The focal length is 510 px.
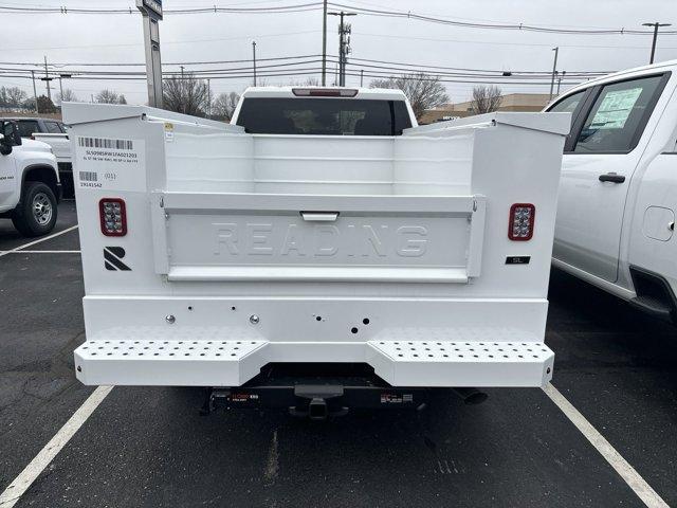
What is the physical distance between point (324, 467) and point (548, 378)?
134 centimetres

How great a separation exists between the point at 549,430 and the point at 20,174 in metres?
9.19

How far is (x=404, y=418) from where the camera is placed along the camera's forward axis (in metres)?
3.48

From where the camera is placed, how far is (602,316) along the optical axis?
5.53 meters

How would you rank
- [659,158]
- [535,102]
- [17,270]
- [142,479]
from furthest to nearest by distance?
[535,102] > [17,270] > [659,158] > [142,479]

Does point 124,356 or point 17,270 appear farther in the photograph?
point 17,270

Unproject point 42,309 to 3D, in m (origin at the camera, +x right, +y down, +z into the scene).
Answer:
(-3.23, 0.61, 5.61)

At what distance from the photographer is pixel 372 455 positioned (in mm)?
3061

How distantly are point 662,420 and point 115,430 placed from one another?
363 centimetres

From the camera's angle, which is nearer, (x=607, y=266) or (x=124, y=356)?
(x=124, y=356)

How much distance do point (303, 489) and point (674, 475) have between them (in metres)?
2.09

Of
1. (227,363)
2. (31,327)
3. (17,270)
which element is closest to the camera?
(227,363)

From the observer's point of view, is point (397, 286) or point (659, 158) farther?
point (659, 158)

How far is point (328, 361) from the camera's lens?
8.72 feet

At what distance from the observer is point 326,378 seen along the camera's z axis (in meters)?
2.70

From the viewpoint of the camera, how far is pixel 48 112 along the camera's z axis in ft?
211

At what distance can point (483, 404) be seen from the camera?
3.68 metres

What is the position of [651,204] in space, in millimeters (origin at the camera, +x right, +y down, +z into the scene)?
(2135, -336, 3508)

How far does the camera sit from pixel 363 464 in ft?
9.77

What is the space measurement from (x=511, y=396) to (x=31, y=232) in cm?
911

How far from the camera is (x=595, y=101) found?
479cm

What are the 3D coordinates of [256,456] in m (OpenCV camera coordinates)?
(-0.48, 1.20, 3.03)

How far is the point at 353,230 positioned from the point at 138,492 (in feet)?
5.86
